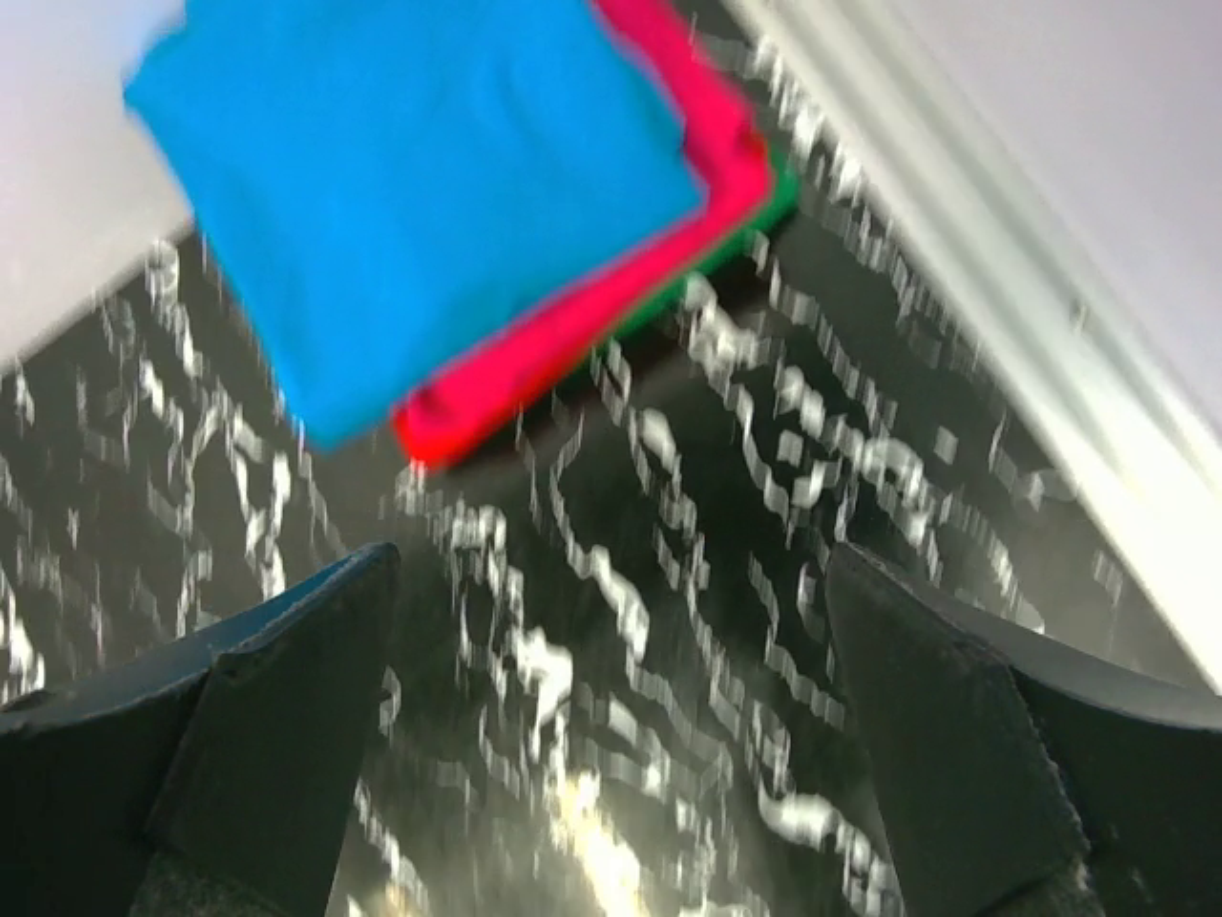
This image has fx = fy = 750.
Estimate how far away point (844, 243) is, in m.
0.361
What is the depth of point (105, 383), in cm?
47.8
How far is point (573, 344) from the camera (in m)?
0.341
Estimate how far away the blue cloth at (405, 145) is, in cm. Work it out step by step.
Actual size ~ 20.1 cm
Opposite edges: (215, 247), (612, 37)
Size in pixels = sqrt((612 - 215)**2 + (247 - 37)**2) = 449 px
Depth = focal length * actual size / size in pixels = 750 * 20.1 / 449 = 33.6 cm
